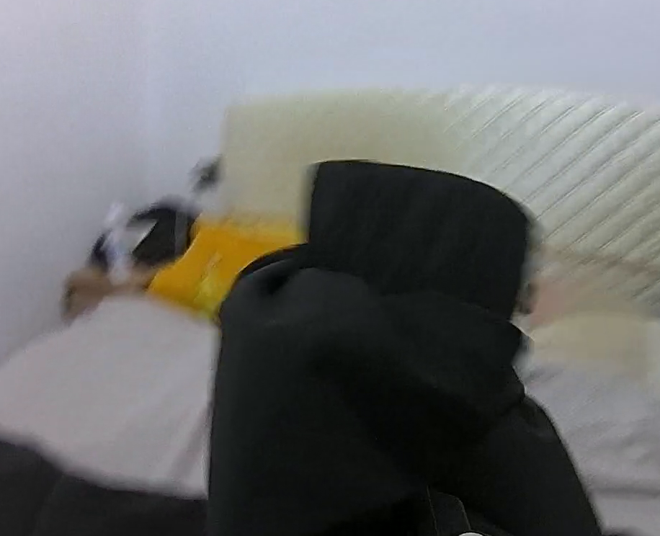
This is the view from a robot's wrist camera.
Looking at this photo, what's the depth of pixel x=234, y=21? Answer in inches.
51.6
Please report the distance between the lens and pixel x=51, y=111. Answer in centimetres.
122.2
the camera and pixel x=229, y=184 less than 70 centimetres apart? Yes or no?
No
